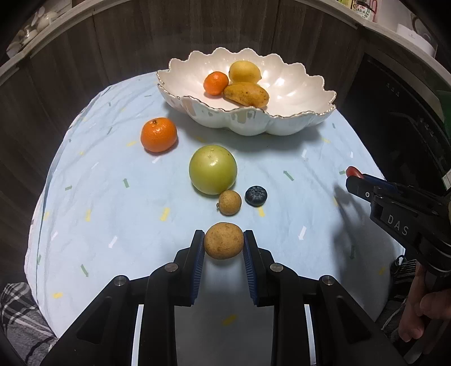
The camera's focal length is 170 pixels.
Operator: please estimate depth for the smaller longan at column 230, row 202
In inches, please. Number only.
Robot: 6.2
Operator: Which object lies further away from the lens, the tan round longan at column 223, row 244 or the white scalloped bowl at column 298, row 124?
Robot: white scalloped bowl
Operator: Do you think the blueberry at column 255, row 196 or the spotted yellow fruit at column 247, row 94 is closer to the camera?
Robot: blueberry
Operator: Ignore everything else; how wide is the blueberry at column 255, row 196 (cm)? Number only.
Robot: 2.2
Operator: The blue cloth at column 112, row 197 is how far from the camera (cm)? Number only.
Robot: 17.1
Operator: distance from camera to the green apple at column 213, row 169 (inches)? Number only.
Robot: 6.0
